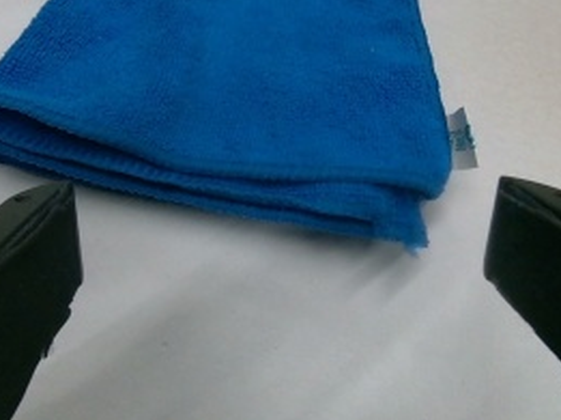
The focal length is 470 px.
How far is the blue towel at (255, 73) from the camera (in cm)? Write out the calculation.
True size ≈ 15.4 cm
Endpoints: (24, 31), (442, 108)
Size in the image = √((442 - 24)² + (108 - 31)²) = 425 px
Distance from the camera = focal length · true size / size in the image = 470 · 15.4 / 425 = 17.0 cm
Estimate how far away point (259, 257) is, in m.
0.147
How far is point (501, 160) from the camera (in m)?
0.180
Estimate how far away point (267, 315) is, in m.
0.136
